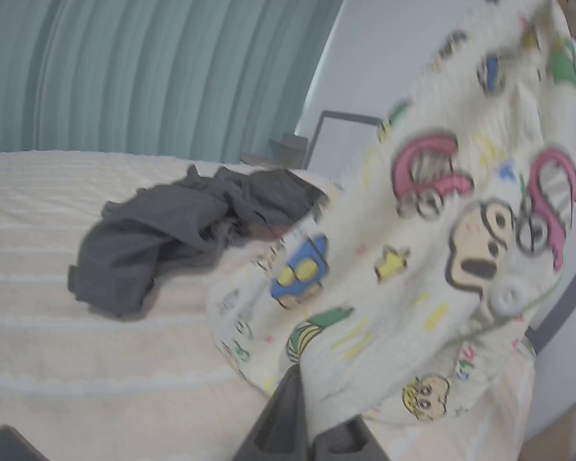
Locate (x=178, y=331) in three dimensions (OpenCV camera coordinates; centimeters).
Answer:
(-13.0, 11.3, 22.5)

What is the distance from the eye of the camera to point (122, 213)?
23.9cm

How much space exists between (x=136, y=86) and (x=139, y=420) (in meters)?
1.492

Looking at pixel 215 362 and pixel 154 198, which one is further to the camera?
pixel 154 198

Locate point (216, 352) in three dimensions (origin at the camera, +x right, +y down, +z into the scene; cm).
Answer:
(-8.1, 13.2, 21.6)

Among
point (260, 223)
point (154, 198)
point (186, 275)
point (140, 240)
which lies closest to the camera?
point (140, 240)

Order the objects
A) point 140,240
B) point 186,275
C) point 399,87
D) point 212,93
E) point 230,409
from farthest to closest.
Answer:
point 212,93
point 399,87
point 186,275
point 140,240
point 230,409

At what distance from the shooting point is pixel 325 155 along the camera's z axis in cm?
125.5

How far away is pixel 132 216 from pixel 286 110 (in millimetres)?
1584

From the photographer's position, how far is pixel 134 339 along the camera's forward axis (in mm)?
196

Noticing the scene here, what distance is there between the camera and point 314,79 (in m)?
1.438

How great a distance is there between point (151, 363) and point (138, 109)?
4.640 ft

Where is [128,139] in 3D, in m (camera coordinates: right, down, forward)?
(-0.946, -0.550, 1.109)

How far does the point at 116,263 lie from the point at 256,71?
1.539m

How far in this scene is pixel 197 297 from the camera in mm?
282

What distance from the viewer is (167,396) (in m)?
0.156

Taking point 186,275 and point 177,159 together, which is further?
point 177,159

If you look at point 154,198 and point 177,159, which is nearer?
point 154,198

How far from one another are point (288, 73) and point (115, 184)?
137.9 cm

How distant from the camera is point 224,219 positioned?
1.358 ft

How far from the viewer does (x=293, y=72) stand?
1.399 m

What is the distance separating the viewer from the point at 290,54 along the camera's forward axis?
131.6 centimetres

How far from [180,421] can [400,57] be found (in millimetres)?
1394
